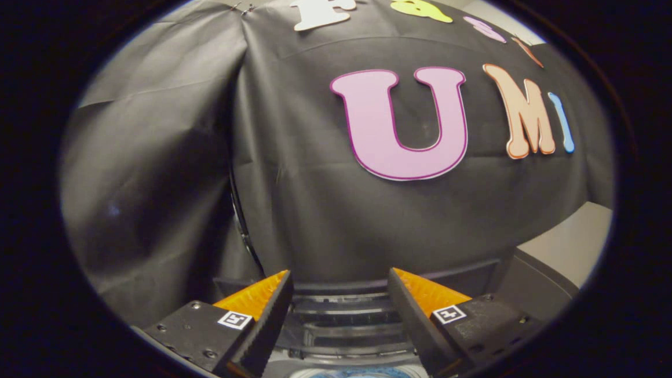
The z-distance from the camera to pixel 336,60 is 34.5 cm.
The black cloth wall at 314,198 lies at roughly 41.5 cm from the camera.
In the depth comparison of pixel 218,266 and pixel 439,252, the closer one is pixel 218,266.
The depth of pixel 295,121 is 39.1 cm.
